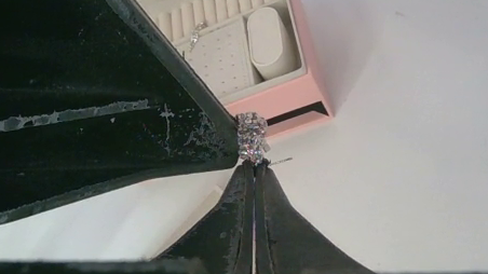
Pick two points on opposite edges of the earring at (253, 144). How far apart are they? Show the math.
Actual span ≈ 1.5 cm
Endpoints: (250, 113), (255, 163)
Span in the image = √((255 − 250)² + (163 − 113)²) = 50 px
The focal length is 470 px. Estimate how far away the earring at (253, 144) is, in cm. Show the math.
Distance = focal length × actual span ÷ span in the image = 470 × 1.5 ÷ 50 = 14.1 cm
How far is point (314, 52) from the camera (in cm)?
49.1
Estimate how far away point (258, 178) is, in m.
0.130
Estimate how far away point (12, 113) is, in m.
0.094
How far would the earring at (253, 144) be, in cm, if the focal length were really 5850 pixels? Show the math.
Distance = focal length × actual span ÷ span in the image = 5850 × 1.5 ÷ 50 = 175.5 cm
